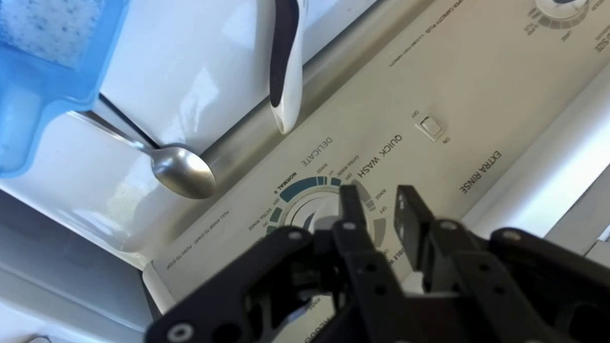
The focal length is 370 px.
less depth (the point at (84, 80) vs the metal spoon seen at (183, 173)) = the point at (84, 80)
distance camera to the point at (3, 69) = 19.6 cm
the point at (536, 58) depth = 30.7 cm
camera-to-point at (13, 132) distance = 20.2 cm
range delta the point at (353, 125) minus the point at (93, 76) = 9.8 cm
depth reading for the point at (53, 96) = 20.5 cm
